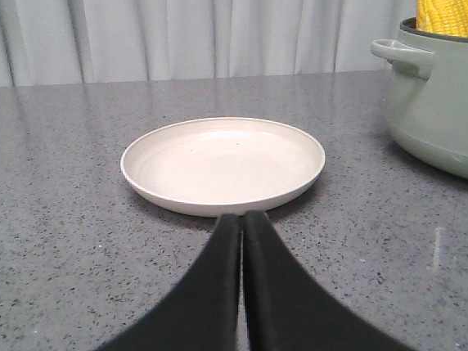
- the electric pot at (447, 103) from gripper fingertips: 30.9 cm.
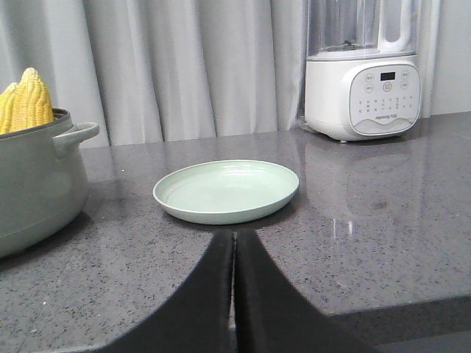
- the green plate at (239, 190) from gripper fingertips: 41.2 cm.
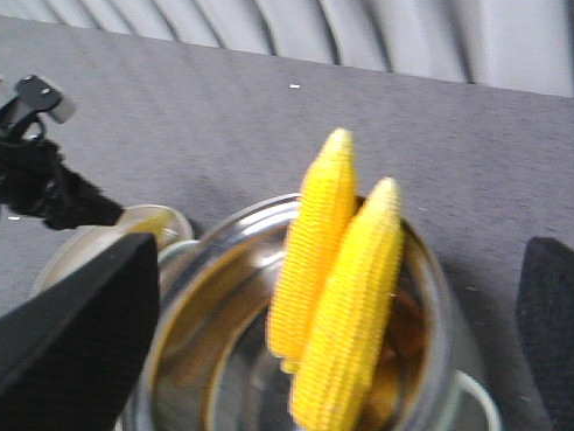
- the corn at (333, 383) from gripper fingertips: 30.3 cm.
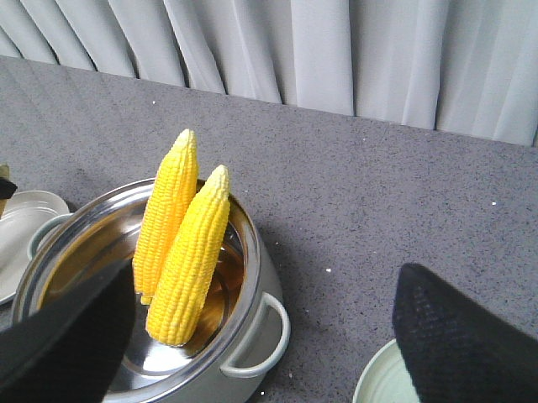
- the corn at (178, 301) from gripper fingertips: 30.5 cm.
